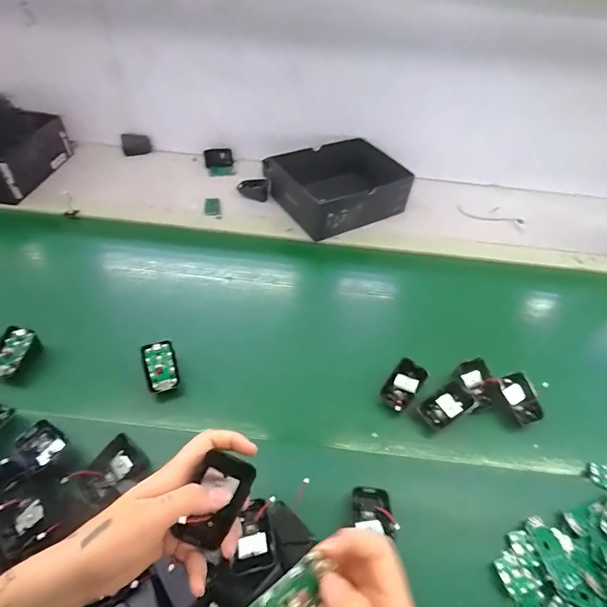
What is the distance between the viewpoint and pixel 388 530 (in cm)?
39.4

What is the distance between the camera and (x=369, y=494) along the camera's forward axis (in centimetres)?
42.5

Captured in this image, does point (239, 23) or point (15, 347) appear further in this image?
point (239, 23)

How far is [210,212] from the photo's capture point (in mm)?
795

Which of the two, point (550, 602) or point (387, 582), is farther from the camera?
point (550, 602)

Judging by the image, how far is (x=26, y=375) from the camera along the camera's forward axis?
1.693 ft

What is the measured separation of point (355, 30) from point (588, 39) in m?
0.562

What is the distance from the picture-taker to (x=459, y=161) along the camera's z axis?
3.087ft

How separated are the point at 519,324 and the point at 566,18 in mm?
631

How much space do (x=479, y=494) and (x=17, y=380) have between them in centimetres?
62.0

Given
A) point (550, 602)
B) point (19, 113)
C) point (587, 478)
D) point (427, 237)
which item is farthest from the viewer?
point (19, 113)

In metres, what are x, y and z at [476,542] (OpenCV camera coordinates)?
(0.194, 0.268, 0.417)

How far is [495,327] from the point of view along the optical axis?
0.673m

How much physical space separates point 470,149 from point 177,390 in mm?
871

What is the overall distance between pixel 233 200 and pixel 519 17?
2.263ft

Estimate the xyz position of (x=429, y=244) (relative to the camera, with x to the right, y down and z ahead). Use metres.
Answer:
(0.254, -0.119, 0.752)

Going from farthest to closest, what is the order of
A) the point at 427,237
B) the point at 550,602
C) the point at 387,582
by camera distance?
the point at 427,237 > the point at 550,602 > the point at 387,582

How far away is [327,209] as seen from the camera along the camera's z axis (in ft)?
2.315

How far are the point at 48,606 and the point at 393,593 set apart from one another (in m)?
0.225

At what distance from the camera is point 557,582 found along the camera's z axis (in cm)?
38.7

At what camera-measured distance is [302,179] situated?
0.870 m

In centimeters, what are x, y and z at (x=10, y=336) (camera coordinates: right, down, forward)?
(-40.7, 4.5, 51.8)
